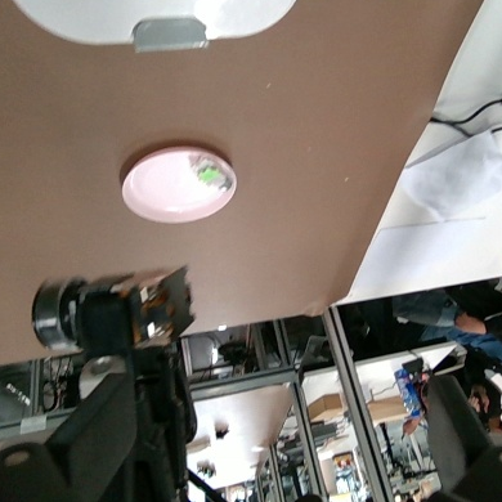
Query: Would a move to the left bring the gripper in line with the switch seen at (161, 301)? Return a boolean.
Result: true
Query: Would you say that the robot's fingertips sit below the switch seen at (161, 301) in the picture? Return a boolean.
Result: true
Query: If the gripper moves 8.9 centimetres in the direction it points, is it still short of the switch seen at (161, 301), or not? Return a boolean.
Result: true
